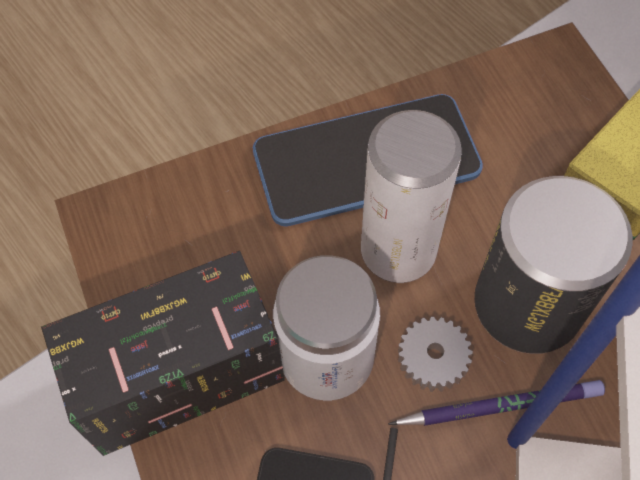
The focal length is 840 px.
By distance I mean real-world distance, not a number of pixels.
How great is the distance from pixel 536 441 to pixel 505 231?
13.9 centimetres

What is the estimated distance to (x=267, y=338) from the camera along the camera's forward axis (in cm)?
48.0

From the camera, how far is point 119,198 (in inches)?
24.22

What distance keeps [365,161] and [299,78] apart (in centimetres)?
110.2

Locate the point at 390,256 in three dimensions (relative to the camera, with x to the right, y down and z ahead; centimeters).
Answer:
(4.6, 1.1, 54.4)

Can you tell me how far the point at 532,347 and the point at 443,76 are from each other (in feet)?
0.775

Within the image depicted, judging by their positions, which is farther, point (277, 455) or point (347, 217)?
point (347, 217)

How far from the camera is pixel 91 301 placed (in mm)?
577

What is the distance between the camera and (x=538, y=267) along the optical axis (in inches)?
18.26

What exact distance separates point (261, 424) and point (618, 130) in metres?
0.322

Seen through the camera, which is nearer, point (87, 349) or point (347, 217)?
point (87, 349)

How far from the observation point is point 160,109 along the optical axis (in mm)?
1653

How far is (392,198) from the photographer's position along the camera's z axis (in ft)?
1.579

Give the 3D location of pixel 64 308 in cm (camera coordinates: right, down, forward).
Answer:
(-44.4, 11.9, 145.9)

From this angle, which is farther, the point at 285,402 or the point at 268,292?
the point at 268,292

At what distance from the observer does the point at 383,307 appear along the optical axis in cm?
57.3

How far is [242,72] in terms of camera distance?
1.693m
